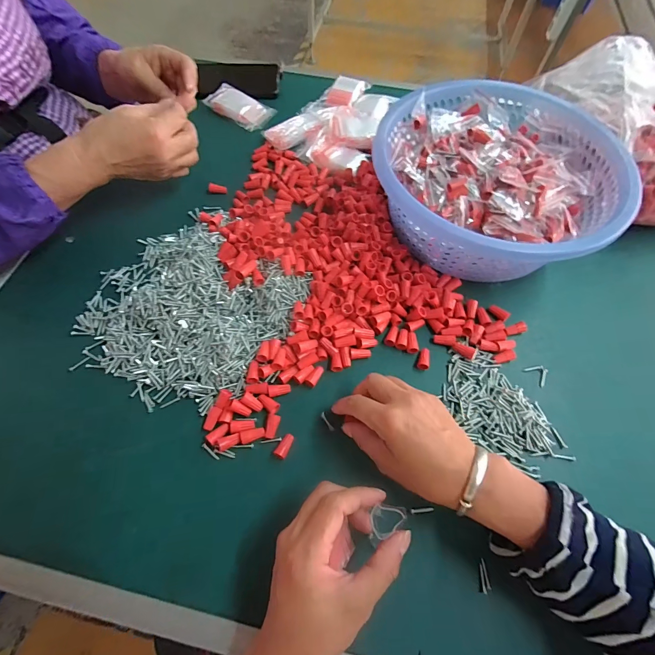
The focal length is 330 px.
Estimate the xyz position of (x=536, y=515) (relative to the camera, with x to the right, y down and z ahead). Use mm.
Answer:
(142, 128, 226)

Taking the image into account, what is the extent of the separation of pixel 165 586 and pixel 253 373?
7.25 inches

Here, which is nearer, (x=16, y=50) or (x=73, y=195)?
(x=73, y=195)

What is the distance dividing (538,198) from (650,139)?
7.35 inches

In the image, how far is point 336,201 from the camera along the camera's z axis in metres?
0.44

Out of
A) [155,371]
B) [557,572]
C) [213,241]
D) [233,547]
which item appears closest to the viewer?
[557,572]

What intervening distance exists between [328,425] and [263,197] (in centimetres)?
31.6

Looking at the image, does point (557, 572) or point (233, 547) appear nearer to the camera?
point (557, 572)

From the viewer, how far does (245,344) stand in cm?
34.9

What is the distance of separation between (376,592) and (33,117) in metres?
0.67

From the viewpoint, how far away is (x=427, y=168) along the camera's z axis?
15.67 inches

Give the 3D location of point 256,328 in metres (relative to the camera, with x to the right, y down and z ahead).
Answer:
(-0.078, 0.001, 0.365)

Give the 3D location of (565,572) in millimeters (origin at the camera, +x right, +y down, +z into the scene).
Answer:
(154, 158, 213)

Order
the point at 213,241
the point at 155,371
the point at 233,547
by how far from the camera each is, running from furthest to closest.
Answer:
the point at 213,241
the point at 155,371
the point at 233,547

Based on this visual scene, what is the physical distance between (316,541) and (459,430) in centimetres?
13.9

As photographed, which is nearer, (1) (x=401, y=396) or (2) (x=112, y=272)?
(1) (x=401, y=396)

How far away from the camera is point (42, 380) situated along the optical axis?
0.34 m

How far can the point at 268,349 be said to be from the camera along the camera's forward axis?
345 mm

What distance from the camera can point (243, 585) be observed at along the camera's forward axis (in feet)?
0.88

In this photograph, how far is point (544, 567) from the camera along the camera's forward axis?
21.7cm

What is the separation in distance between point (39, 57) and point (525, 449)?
0.76m

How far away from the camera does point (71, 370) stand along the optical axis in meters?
0.34

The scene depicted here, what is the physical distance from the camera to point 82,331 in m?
0.36
